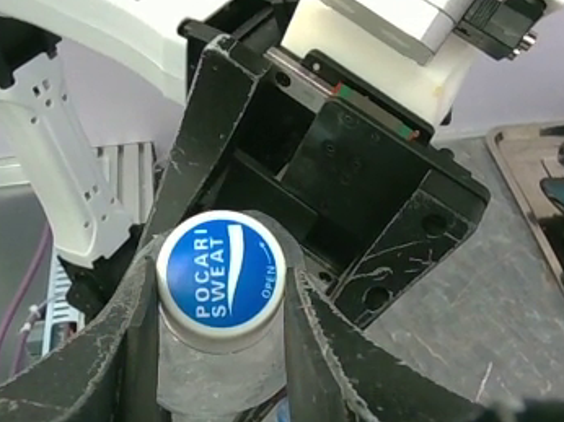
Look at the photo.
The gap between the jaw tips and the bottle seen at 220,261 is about 10 mm.
